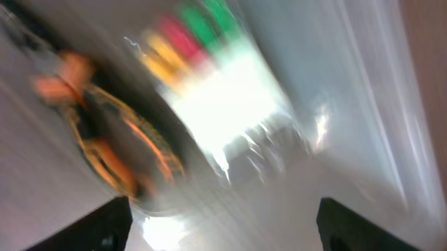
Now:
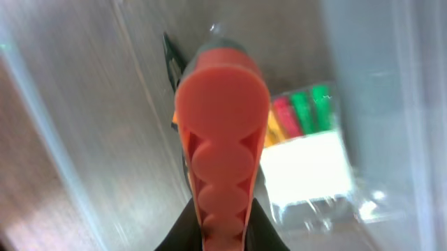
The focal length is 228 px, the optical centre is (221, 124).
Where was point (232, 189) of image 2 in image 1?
moved
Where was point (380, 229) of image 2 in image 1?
[328, 143]
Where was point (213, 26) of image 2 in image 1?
out of view
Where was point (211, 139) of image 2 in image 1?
moved
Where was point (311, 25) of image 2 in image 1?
out of view
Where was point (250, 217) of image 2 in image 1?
on the gripper
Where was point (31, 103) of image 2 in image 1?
out of view
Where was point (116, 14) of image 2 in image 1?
out of view
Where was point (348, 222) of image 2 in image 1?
[296, 149]
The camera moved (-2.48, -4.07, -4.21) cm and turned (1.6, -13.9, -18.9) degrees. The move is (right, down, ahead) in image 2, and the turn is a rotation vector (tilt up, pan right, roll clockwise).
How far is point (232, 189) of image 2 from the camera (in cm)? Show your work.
Match in image 1: it moved, so can't triangulate
Depth: about 6.1 cm
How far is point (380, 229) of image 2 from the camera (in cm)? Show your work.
Match in image 1: (328, 143)
Lens distortion: small
Without the rotation = (328, 143) rotated by (-1.6, 13.9, 18.9) degrees = (390, 202)
Shift in y = 202 - 229 = -27 px
Pixels from centre = 202 - 124 = 78 px
Depth = (focal length * move down - pixels from centre * move ahead) / shift = (228 * (-4.07) - 78 * (-4.21)) / (-27) = (-927.96 - (-328.38)) / (-27) = -599.58 / (-27) = 22.2 cm
